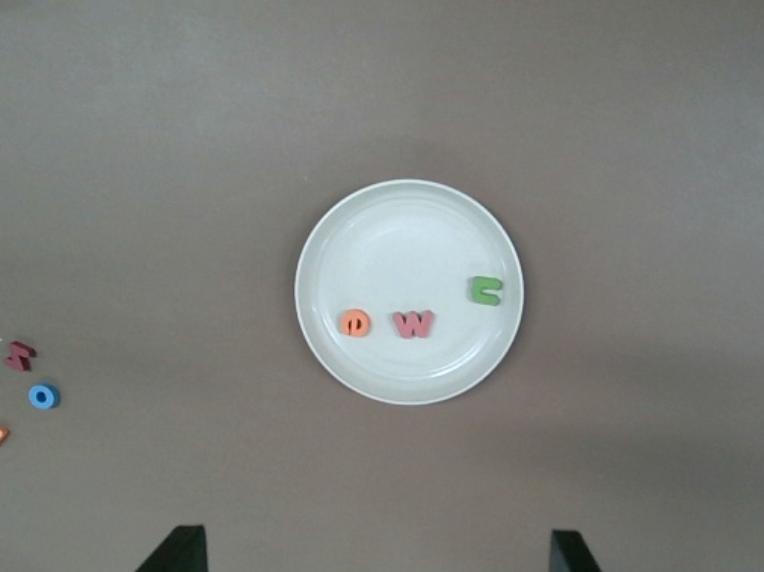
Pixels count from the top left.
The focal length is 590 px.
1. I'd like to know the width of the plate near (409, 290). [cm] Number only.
19.9
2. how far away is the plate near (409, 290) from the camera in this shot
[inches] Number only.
20.7
